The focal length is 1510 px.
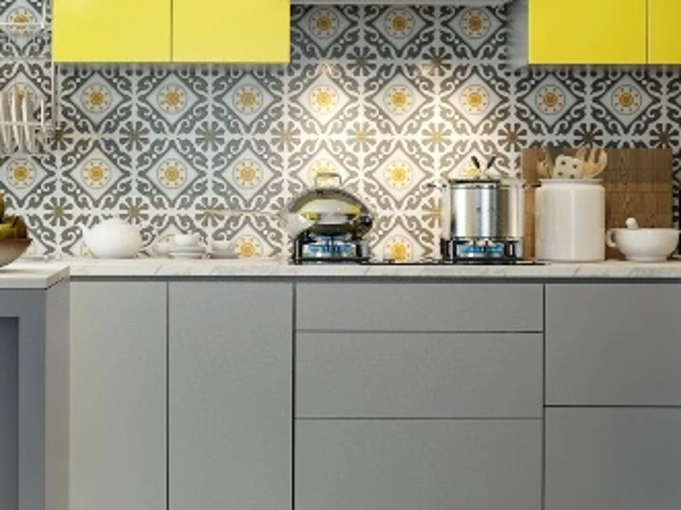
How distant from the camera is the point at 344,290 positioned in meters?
4.71

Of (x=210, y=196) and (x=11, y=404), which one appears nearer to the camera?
(x=11, y=404)

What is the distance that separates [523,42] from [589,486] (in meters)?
1.45

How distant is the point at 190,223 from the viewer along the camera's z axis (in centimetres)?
524

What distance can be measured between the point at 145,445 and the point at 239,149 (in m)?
1.15

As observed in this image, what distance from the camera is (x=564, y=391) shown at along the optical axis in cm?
478

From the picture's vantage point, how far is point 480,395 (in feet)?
15.6

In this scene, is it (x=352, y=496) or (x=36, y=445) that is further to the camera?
(x=352, y=496)

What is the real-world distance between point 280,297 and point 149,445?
62 cm

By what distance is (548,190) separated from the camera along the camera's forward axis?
16.5ft

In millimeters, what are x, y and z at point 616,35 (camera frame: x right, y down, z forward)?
(900, -721, 5033)

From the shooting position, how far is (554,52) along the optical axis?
16.5 feet

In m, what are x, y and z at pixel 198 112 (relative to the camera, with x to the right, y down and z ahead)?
(-0.50, -0.50, 5.25)

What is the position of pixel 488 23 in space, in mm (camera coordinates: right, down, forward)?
(513, -808, 5305)

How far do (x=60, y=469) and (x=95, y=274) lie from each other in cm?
142

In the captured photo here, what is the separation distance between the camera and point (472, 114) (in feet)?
17.5

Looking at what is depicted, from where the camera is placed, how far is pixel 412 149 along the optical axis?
17.4 feet

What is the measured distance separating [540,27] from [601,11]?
213 mm

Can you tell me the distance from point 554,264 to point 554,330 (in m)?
0.23

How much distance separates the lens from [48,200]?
5.20m
